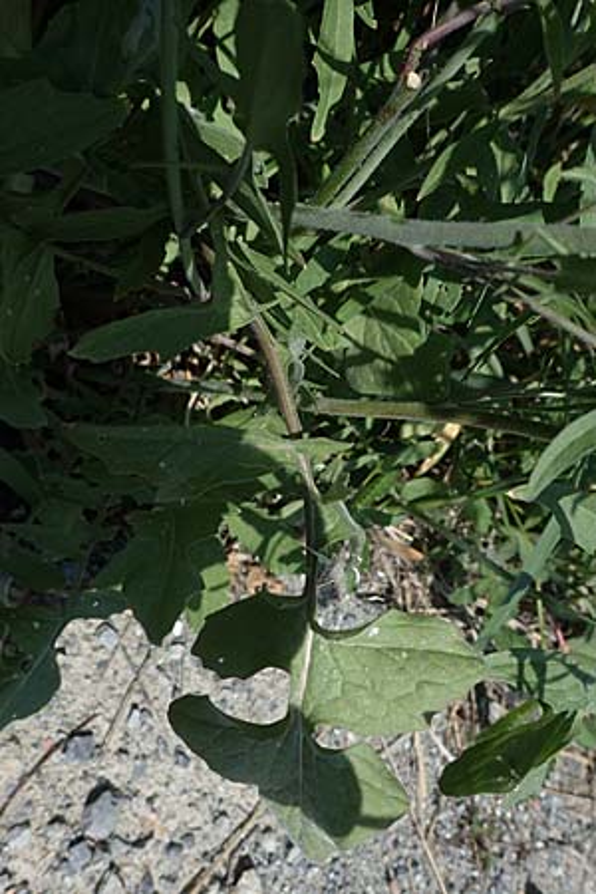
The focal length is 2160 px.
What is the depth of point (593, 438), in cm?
46.4
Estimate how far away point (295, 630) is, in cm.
53.5
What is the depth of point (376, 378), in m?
0.55
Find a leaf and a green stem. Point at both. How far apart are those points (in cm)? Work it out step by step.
Leaf: at (322, 694), depth ≈ 53.2 cm
Green stem: at (302, 461), depth ≈ 51.9 cm
Offset in the image plane ≈ 5.8 cm
Depth offset = 53.2 - 51.9 = 1.3 cm
Distance = √(offset in the image plane² + depth offset²) = √(5.8² + 1.3²) = 5.9 cm
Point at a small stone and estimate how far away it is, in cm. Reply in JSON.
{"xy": [102, 811], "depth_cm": 67.2}
